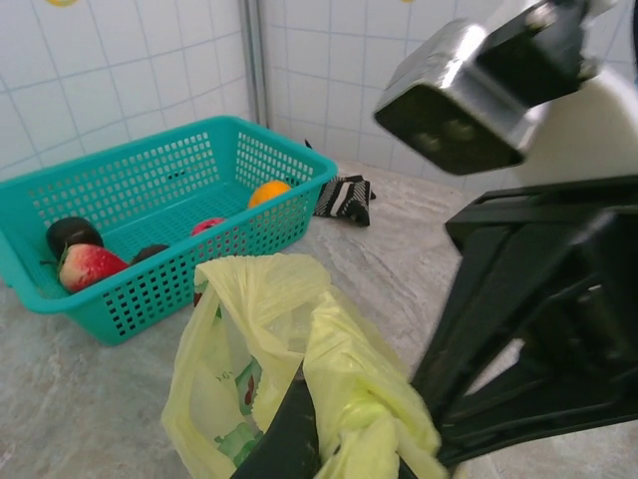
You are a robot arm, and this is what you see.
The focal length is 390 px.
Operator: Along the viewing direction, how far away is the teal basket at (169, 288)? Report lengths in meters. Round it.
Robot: Close to 0.40 m.
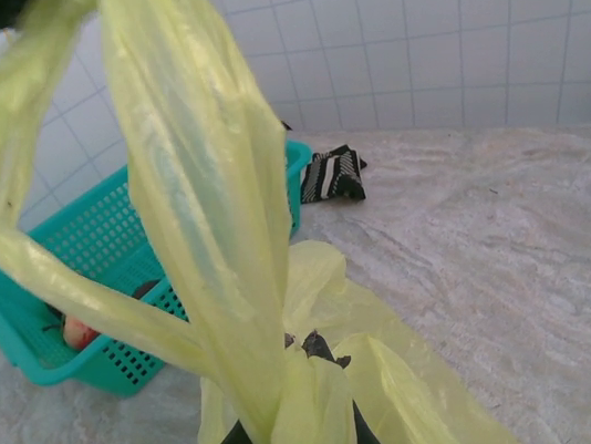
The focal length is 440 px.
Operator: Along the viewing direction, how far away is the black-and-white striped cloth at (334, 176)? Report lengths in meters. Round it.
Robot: Close to 0.59 m.
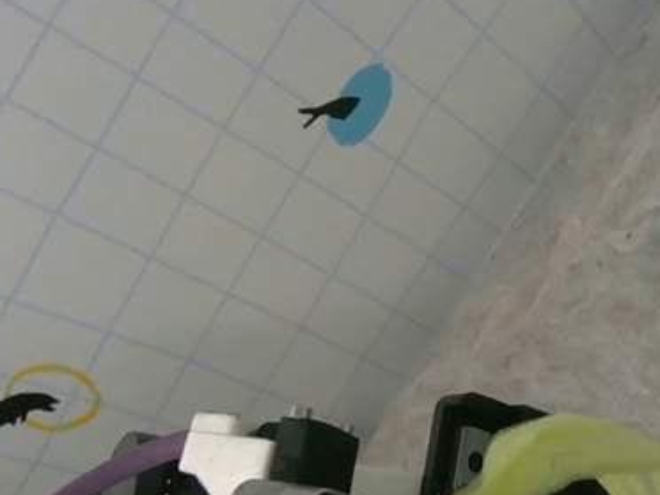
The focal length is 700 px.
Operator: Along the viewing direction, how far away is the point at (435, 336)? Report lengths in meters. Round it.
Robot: Close to 0.74 m.
